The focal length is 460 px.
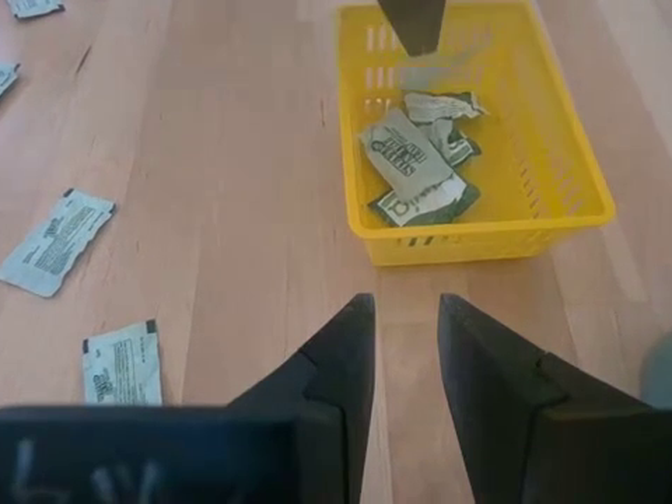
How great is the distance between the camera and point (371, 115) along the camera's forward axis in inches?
11.23

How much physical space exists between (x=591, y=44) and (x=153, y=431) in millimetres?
387

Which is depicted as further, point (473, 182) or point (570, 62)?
point (570, 62)

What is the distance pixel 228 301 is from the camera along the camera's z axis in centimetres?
23.0

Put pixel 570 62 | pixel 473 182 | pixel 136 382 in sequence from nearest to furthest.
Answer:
1. pixel 136 382
2. pixel 473 182
3. pixel 570 62

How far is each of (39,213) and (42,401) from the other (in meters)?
0.106

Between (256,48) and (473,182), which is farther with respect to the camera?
(256,48)

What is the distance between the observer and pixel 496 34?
26.3 centimetres

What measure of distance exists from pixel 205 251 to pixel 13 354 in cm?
9.8

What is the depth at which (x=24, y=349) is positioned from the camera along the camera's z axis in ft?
0.722

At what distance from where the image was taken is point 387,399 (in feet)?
0.670

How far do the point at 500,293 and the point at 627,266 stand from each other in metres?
0.073

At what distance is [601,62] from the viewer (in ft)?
1.021

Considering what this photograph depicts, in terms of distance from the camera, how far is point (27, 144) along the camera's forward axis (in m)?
0.282

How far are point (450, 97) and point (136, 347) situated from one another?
221 mm

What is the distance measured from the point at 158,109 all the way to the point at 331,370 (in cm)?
27.6

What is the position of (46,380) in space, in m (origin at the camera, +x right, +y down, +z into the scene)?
(-0.131, 0.059, 0.213)

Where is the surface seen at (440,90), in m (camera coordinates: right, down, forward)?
(0.067, -0.104, 0.287)

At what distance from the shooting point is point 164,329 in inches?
8.79

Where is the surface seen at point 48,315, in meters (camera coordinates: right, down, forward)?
(-0.140, 0.031, 0.228)

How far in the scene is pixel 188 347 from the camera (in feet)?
0.717

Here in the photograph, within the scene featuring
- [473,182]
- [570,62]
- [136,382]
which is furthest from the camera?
[570,62]
